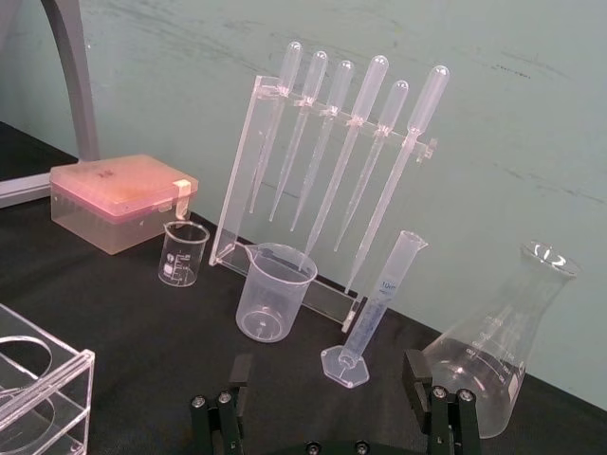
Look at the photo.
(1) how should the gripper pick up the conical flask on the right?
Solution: Grip it gently around the neck or body with low force, since it's clear, smooth and may be breakable glass.
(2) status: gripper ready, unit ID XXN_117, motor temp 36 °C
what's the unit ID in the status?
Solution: The unit ID is XXN_117.
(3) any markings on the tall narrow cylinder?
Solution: Yes, it has blue printed markings along its side.
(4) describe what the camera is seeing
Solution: A black bench with labware on it, including a clear rack of six plastic droppers, two beakers, a measuring cylinder, a conical flask and a pink-lidded box, against a pale green wall.
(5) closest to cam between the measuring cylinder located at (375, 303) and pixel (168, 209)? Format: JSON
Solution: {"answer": "measuring cylinder located at (375, 303)"}
